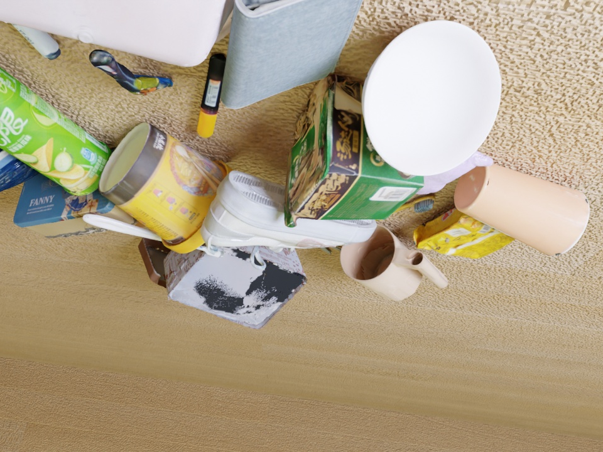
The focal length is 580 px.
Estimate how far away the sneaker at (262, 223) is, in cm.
65.4
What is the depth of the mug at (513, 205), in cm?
62.3
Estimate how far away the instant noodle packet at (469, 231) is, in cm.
72.0
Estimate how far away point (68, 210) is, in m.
0.70
